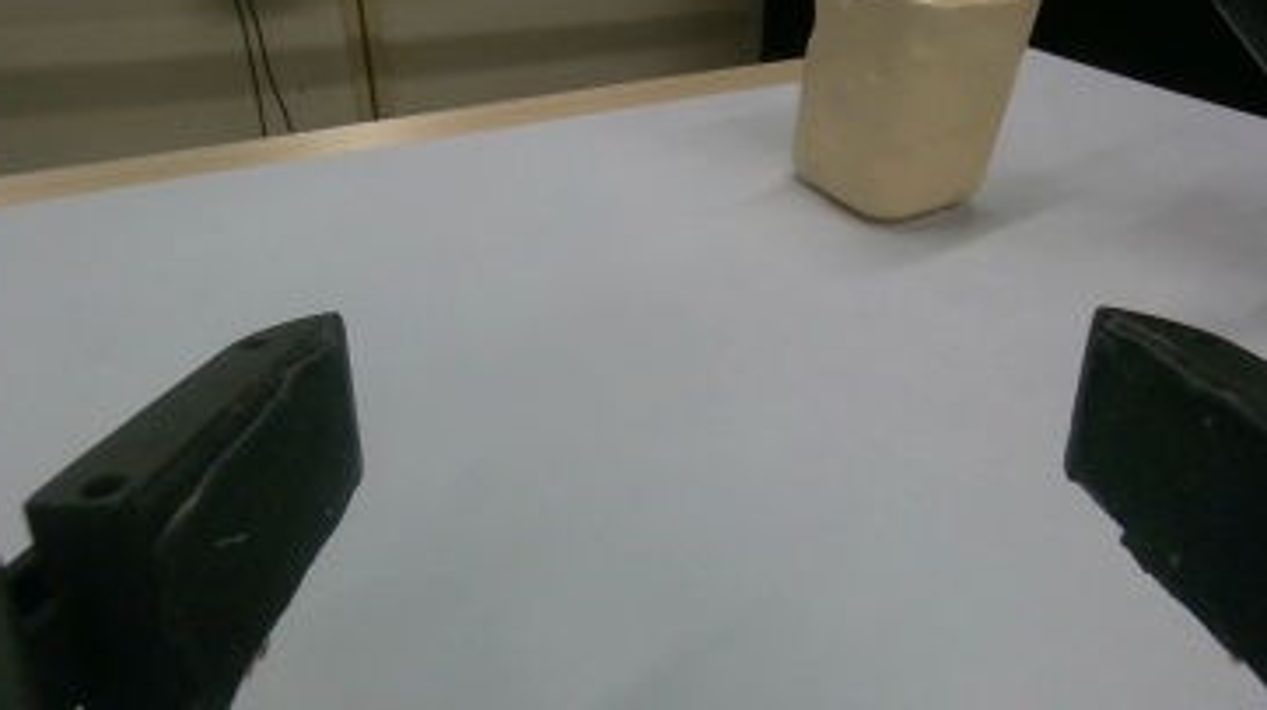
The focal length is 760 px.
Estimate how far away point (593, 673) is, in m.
0.18
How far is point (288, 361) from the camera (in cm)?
7.8
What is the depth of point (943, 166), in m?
0.37
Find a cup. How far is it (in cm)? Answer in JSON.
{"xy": [922, 26], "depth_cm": 32.4}
